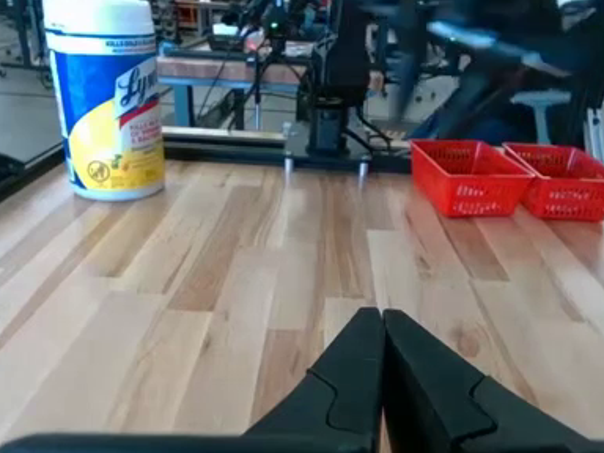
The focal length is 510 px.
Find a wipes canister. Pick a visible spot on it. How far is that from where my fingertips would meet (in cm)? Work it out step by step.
Where the fingertips would meet: pixel (389, 340), depth ≈ 11.0 cm
Wipes canister: pixel (98, 25), depth ≈ 50.1 cm
Ahead = object depth − fingertip depth = 50.1 − 11.0 = 39.1 cm
Right of the fingertips ≈ -25.2 cm
Down from the fingertips ≈ -24.2 cm
Distance = √(ahead² + right² + down²) = √(39.1² + (-25.2)² + (-24.2)²) = 52.4 cm
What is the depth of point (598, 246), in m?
0.565
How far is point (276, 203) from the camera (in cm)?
61.5
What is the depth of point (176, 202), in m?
0.600
